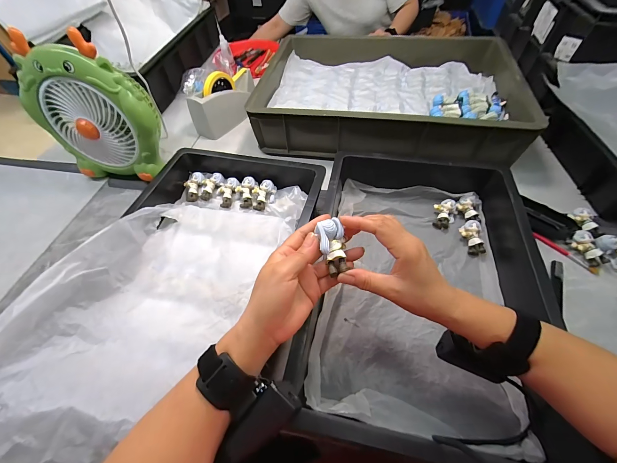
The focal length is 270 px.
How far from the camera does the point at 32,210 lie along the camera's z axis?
1.775ft

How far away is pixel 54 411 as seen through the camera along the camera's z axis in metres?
0.27

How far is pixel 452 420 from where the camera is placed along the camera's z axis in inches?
12.96

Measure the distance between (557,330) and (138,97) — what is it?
664mm

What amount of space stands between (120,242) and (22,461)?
24.6 cm

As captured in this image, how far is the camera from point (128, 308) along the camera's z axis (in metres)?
0.38

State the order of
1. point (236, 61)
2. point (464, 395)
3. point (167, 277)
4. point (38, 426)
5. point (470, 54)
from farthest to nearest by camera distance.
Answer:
point (236, 61) → point (470, 54) → point (167, 277) → point (464, 395) → point (38, 426)

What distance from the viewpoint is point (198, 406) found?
0.22 metres

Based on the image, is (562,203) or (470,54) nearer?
(562,203)

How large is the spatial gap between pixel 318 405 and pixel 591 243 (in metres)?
0.51

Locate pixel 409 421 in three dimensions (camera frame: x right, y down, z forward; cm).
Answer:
(12.3, 23.0, 32.4)

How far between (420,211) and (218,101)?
0.54 m

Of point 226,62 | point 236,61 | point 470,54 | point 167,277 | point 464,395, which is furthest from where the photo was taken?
point 236,61

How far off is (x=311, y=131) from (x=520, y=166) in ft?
1.49

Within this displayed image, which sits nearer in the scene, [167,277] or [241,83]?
[167,277]

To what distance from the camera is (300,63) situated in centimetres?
75.0

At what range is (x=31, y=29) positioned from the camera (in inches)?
28.48

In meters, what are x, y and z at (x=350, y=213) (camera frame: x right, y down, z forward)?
(0.078, -0.034, 0.504)

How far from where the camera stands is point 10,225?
51.9cm

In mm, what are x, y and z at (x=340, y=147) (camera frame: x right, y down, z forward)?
(70, -184, 591)

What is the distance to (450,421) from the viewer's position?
0.33 metres

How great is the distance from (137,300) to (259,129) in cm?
41.2
